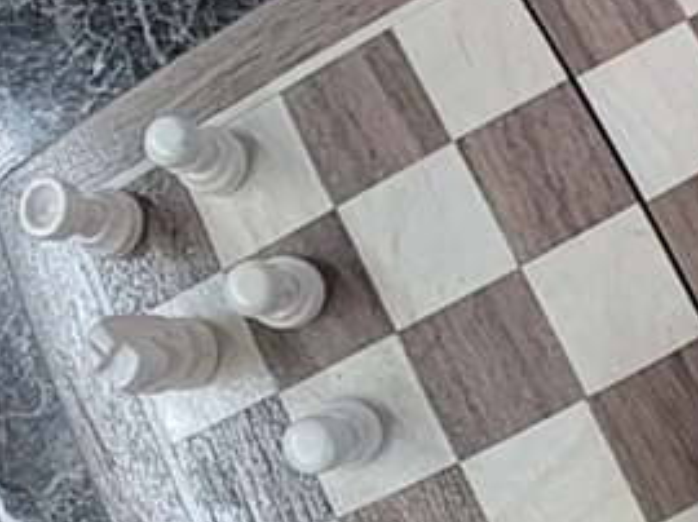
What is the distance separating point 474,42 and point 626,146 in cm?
4.1

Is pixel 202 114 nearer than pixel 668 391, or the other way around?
pixel 668 391

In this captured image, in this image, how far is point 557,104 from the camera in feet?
0.602

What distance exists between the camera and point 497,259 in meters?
0.184

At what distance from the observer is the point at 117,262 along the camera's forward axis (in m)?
0.209

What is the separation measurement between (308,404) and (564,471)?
57 mm

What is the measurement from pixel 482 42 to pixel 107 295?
0.348ft

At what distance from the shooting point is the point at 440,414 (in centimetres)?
18.4

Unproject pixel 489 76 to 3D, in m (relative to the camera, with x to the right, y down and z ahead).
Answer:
(0.031, -0.040, 0.188)

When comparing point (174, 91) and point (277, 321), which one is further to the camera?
point (174, 91)

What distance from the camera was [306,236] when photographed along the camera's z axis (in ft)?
0.644

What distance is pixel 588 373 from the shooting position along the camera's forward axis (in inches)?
6.96

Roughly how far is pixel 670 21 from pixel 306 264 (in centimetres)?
9.5

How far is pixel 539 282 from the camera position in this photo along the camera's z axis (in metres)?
0.181

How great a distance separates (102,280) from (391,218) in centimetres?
7.3

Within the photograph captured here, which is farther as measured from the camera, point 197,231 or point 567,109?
point 197,231

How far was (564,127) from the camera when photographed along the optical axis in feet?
0.599

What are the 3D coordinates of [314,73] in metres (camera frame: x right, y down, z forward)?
(-0.008, -0.043, 0.200)

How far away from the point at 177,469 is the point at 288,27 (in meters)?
0.106

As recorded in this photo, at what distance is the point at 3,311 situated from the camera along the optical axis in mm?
246

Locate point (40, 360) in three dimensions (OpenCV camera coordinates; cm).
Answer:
(-8.8, 2.8, 24.1)
